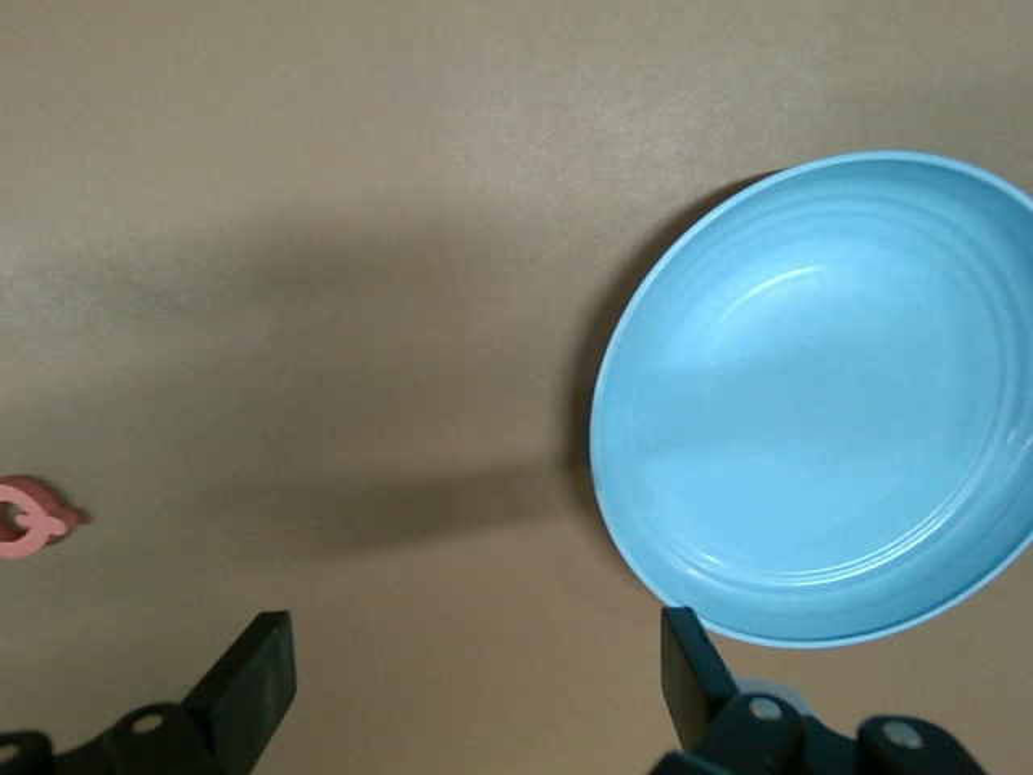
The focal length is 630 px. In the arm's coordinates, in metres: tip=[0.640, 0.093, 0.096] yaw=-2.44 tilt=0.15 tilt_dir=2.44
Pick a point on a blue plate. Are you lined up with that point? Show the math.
Blue plate: pixel (832, 397)
Where the gripper would land: (485, 470)
Gap right in the picture ≈ 0.143 m
Gap up in the picture ≈ 0.028 m
Picture right, in the arm's axes = (cos(yaw), sin(yaw)) = (cos(-2.44), sin(-2.44)) = (-0.764, -0.645)
Picture up, in the arm's axes = (-sin(yaw), cos(yaw)) = (0.645, -0.764)
Move = gap right · picture right + gap up · picture up = 0.143 · (-0.764, -0.645) + 0.028 · (0.645, -0.764) = (-0.091, -0.114) m
Goal = tip + move = (0.640, 0.093) + (-0.091, -0.114) = (0.549, -0.021) m
Length of the move = √((-0.091)² + (-0.114)²) = 0.146 m
Lined up (within 0.02 m)? 0.146 ≥ 0.02, so no
